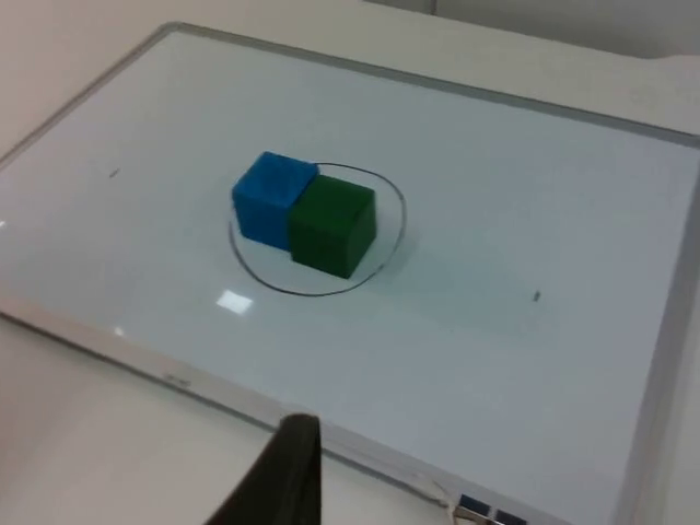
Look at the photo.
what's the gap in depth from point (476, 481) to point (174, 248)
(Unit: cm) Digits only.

14.1

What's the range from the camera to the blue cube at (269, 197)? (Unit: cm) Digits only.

48.4

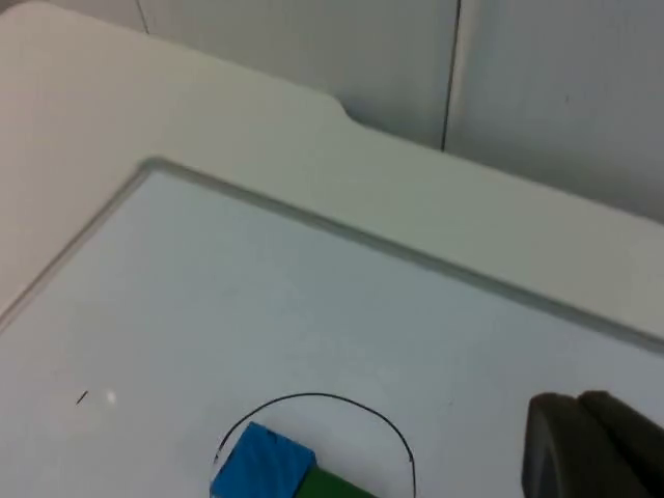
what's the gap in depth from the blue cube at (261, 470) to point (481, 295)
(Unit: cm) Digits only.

13.4

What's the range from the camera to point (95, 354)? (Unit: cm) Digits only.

52.8

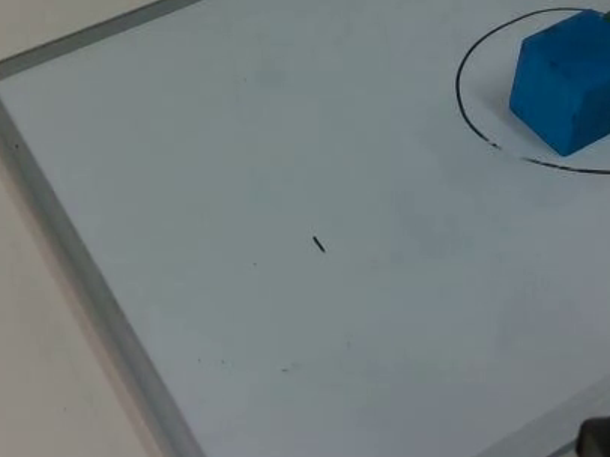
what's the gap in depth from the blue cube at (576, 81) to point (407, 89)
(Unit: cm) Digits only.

7.6

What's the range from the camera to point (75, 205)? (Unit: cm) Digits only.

51.0

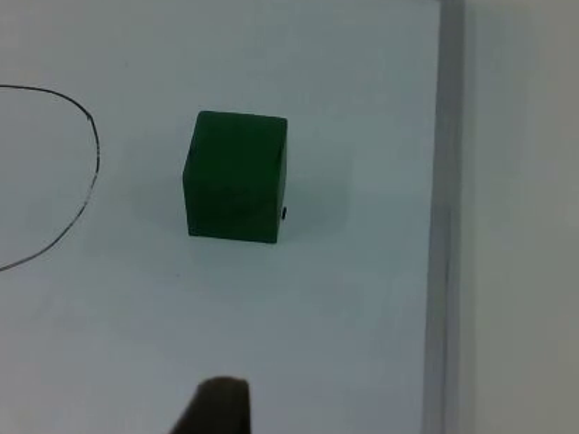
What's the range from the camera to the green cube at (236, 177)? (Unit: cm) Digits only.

43.0

